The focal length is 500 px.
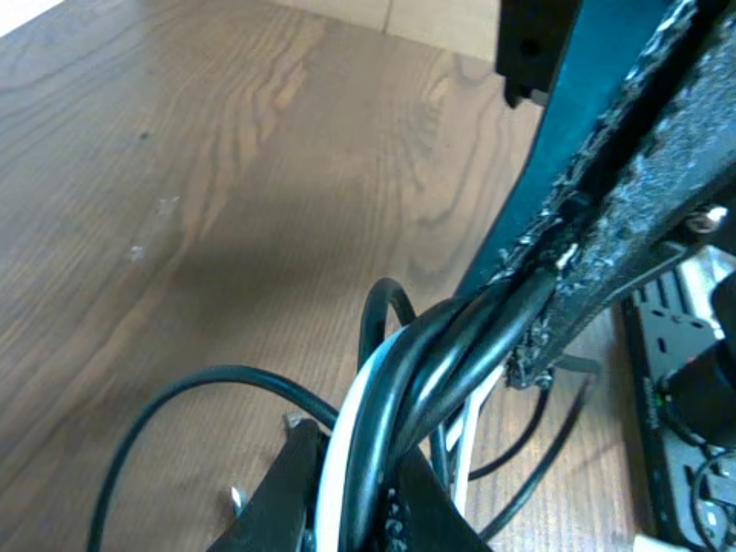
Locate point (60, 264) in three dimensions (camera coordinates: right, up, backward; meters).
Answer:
(-0.244, 0.009, -0.386)

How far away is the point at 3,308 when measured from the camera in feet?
1.155

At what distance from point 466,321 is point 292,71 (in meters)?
0.628

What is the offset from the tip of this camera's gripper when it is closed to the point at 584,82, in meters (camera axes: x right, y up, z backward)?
(0.045, 0.071, -0.002)

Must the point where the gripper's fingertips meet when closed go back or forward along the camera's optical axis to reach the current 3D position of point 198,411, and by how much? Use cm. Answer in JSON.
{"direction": "forward", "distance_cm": 23.8}

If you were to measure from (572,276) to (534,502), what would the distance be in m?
0.301

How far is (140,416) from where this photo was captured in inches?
12.72

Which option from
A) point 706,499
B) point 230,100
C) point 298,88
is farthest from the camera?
point 298,88

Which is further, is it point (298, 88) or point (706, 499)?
point (298, 88)

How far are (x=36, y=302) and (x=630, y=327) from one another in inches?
19.24

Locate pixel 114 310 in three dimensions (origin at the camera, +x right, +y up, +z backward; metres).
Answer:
(-0.192, -0.026, -0.369)

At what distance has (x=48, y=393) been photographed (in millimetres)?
321

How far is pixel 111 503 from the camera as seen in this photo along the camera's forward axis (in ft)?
0.942

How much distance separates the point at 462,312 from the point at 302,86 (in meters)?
0.592

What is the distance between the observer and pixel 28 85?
0.521 metres

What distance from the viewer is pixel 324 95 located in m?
0.619

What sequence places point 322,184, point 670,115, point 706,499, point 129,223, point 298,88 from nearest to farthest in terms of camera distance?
point 670,115, point 706,499, point 129,223, point 322,184, point 298,88

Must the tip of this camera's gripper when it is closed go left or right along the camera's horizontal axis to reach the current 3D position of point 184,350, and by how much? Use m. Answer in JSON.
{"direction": "left", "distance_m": 0.131}

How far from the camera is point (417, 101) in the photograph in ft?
2.145

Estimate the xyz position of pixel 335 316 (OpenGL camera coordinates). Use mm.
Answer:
(-27, -33, -407)

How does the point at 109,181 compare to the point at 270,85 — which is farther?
the point at 270,85

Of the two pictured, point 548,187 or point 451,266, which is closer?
point 548,187

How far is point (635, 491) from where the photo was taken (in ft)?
1.181

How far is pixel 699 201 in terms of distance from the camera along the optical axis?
9.0 centimetres

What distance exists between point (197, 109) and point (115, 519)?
426mm

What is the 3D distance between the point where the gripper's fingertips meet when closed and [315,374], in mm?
279

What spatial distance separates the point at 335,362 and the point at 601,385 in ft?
0.732
